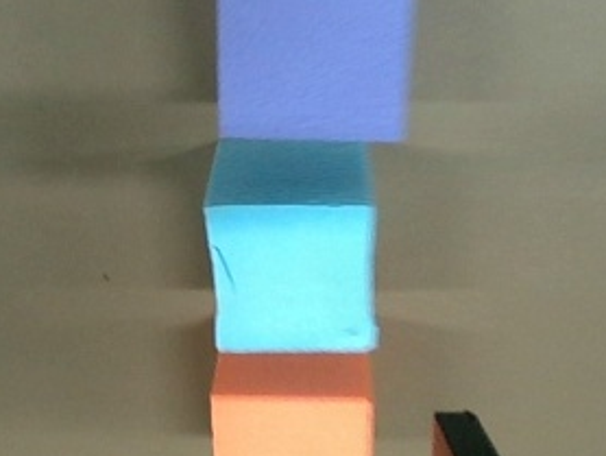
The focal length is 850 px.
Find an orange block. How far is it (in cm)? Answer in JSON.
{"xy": [291, 413], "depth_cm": 31.9}
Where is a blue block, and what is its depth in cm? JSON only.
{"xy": [291, 210], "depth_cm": 28.1}
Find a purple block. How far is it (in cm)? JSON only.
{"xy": [314, 7], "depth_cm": 25.2}
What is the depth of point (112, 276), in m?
0.369
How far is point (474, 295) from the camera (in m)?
0.359
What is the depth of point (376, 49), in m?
0.255
